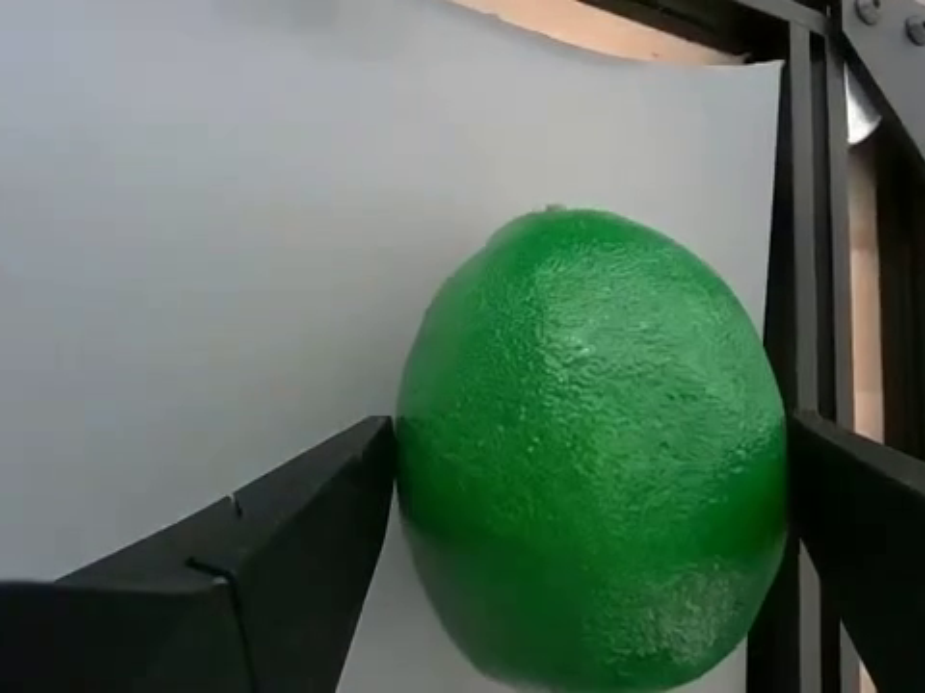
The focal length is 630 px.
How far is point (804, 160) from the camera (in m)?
0.19
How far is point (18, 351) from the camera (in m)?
0.12
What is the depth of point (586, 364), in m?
0.09
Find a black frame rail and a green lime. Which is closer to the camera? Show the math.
Black frame rail: at (897, 289), depth ≈ 20.8 cm
Green lime: at (586, 453), depth ≈ 8.5 cm
Comparison: 8.5 < 20.8
Answer: green lime
